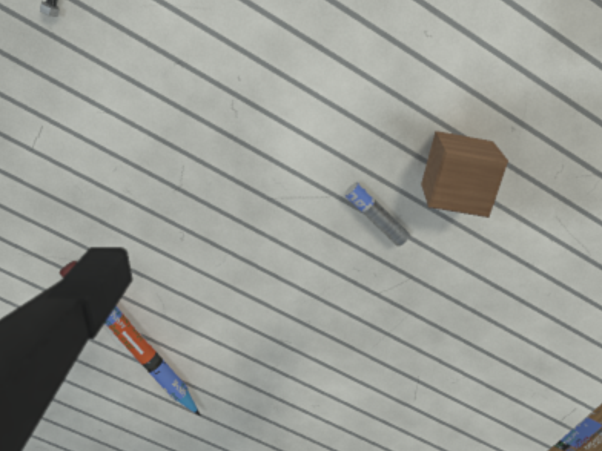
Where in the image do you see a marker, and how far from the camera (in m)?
[146,355], 0.339 m

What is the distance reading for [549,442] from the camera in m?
0.360

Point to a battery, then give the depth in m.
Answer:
[377,213], 0.275 m

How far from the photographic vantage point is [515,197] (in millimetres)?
273

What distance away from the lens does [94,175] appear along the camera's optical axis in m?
0.292

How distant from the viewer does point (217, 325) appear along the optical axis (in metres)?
0.336

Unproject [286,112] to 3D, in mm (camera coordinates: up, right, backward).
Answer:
(60, -7, -263)

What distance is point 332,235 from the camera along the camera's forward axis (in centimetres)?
29.6

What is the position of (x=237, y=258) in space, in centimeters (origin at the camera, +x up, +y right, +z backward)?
(-1.9, -3.8, -30.9)

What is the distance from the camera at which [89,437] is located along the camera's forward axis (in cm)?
39.6

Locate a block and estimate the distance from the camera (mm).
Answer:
(463, 174), 236 mm

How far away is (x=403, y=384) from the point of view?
0.345m

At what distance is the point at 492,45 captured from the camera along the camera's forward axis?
236 mm
